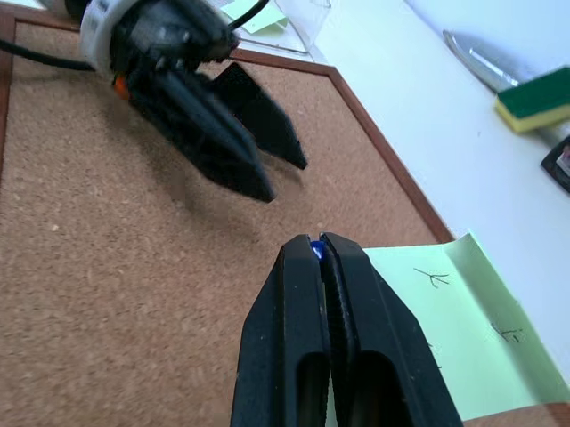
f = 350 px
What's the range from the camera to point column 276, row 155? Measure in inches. About 8.7in.
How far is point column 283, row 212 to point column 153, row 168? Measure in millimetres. Straight line: 78mm.
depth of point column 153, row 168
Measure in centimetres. Looks like 19.4cm.
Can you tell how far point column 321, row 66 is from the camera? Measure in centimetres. Roughly 36.0cm.
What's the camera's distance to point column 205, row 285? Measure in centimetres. The camera is 16.4cm from point column 205, row 285.
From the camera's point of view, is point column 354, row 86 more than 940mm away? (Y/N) N
